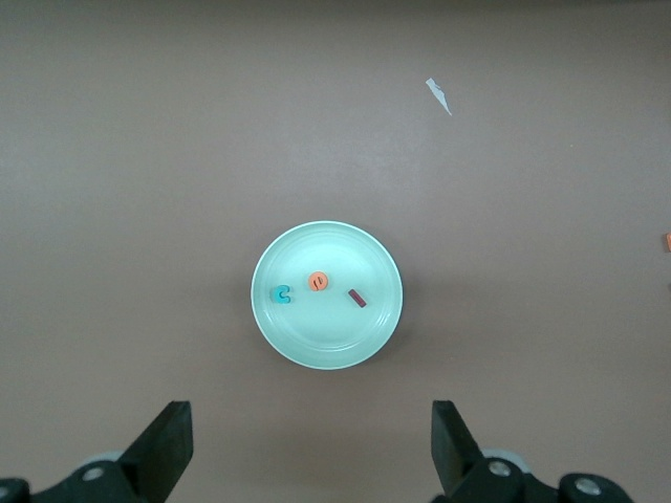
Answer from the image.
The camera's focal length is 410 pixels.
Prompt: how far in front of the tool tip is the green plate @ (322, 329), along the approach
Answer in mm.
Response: Roughly 385 mm

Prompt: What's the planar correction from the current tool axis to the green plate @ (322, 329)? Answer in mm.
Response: Left: 13 mm, down: 72 mm

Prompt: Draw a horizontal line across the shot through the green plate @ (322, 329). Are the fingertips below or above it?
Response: Below

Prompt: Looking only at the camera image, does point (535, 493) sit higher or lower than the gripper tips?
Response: Lower

